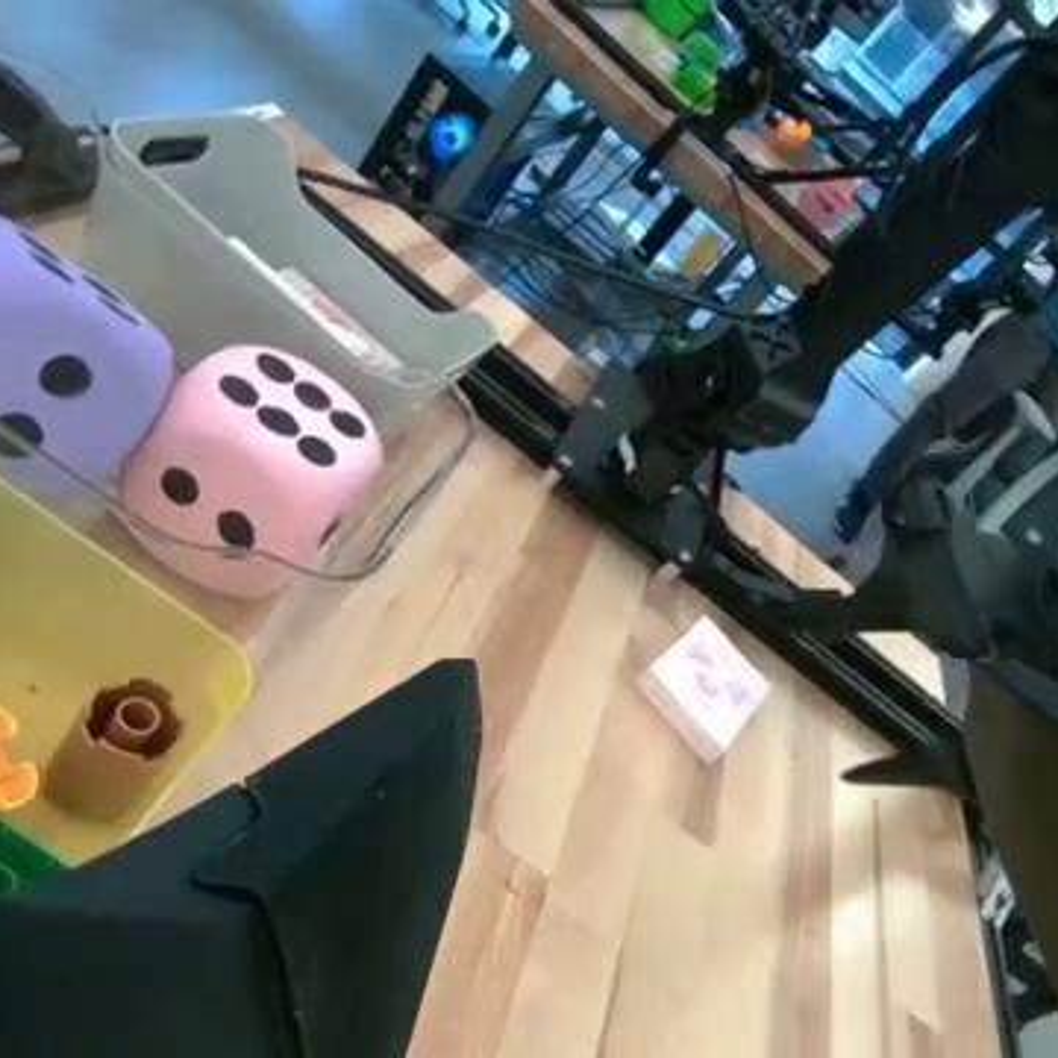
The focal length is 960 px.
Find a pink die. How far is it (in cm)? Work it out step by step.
Pixel: (257, 459)
Opposite edges: (171, 565), (323, 374)
Apparent span = √((323 − 171)² + (565 − 374)²) = 244 px
True span ≈ 10.4 cm
Depth = focal length × true span / apparent span = 960 × 10.4 / 244 = 40.9 cm
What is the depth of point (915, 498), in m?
0.48
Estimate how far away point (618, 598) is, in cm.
62.4
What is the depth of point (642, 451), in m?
0.66
